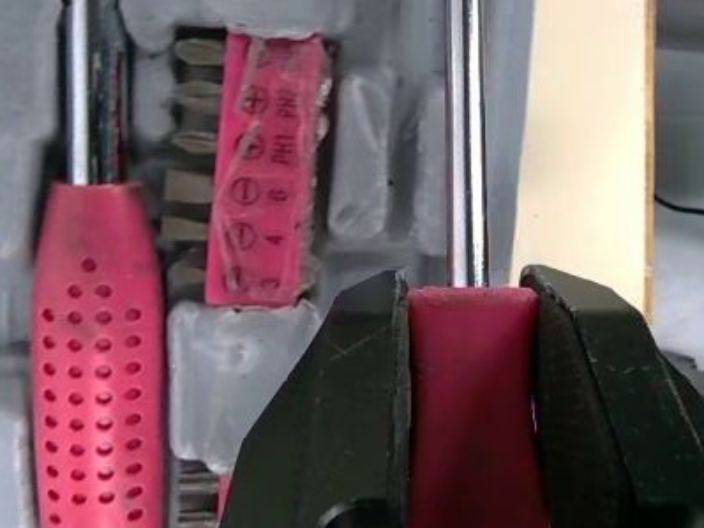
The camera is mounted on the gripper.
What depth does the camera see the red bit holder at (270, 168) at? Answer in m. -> around 0.119 m
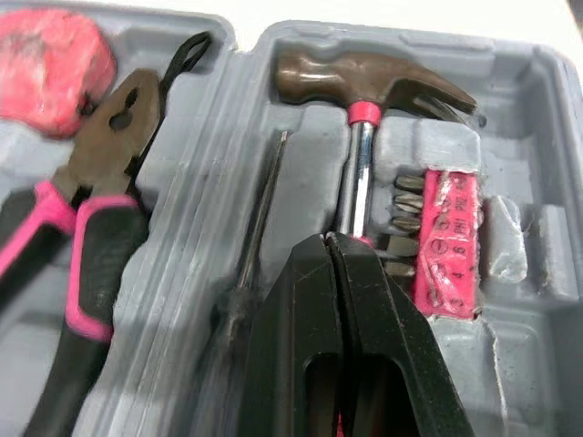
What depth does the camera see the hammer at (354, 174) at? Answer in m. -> around 0.120 m
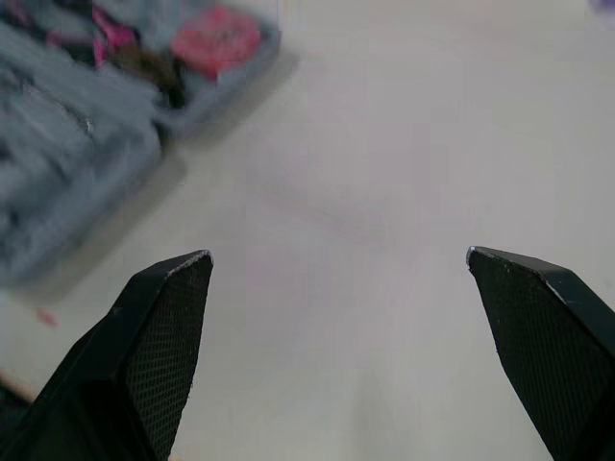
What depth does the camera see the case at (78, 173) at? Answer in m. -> around 0.219 m
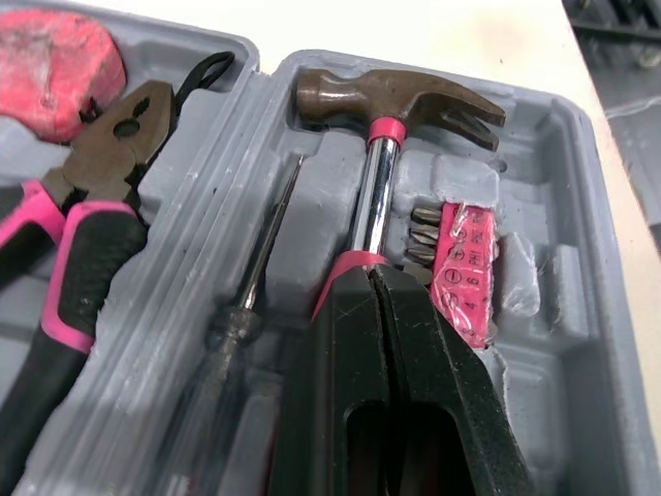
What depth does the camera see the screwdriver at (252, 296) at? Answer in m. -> around 0.111 m
